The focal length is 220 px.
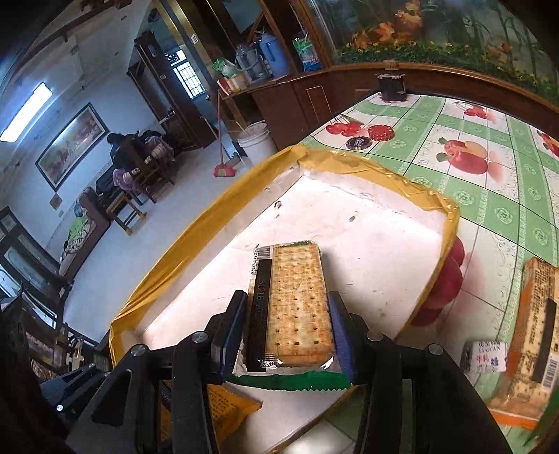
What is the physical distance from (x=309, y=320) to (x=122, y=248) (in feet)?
9.717

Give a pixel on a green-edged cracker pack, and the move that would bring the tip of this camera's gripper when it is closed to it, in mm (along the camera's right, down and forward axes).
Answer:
(293, 300), offset (3, -5, -18)

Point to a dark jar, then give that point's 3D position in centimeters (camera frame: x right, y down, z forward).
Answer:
(391, 83), at (21.4, -31.6, 30.8)

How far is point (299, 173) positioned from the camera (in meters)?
0.235

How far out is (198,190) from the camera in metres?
2.190

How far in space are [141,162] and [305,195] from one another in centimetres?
297.8

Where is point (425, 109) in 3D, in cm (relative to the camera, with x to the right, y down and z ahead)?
(25.6, -24.1, 27.8)

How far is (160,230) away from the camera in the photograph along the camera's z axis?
1.993 meters

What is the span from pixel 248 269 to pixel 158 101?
497.3cm

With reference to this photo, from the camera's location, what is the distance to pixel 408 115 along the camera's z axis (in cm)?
27.9

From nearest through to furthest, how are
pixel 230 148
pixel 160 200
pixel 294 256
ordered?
pixel 294 256 < pixel 230 148 < pixel 160 200

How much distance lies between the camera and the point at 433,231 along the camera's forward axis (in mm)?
141

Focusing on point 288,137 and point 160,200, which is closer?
point 288,137

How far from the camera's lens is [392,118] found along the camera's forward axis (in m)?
0.286

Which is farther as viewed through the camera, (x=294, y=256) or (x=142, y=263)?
(x=142, y=263)

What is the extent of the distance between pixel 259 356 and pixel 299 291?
0.135 ft

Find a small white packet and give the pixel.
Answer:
(484, 356)

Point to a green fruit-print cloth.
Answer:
[489,181]

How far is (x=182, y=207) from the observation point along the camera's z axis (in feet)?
6.918

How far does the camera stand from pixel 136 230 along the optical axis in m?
2.321

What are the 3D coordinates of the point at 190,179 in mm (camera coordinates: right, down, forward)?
(-1227, -792, 2524)

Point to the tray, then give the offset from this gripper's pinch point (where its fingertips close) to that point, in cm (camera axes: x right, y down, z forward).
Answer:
(384, 251), offset (7.6, -2.8, 2.6)

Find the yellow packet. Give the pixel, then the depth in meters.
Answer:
[227,409], 0.105 meters
